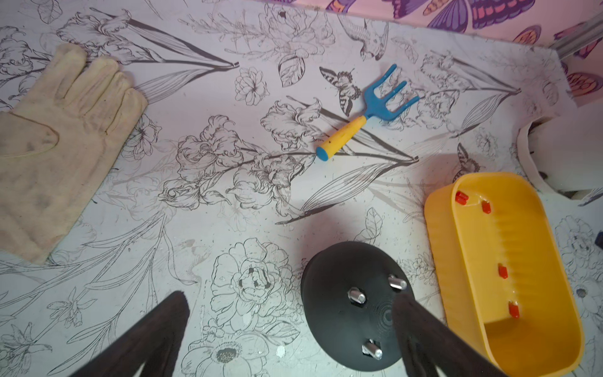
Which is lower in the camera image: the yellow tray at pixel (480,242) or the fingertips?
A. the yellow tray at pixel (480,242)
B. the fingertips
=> B
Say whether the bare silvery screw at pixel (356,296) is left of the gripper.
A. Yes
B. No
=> B
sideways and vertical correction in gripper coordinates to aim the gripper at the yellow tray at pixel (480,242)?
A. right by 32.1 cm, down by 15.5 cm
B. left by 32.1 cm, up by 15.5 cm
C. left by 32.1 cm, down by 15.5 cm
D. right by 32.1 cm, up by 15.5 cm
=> A
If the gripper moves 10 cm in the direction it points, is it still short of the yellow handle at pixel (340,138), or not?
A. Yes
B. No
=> A
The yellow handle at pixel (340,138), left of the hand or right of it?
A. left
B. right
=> B
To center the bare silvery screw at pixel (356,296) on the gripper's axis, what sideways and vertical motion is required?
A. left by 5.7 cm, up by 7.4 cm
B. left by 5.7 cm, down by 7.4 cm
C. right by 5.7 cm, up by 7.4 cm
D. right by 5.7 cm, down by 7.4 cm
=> D
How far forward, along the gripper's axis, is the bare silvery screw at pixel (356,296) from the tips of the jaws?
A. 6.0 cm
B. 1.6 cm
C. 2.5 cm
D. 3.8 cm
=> A
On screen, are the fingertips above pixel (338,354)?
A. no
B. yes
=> B
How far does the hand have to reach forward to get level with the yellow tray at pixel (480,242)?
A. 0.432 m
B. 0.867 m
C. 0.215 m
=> C
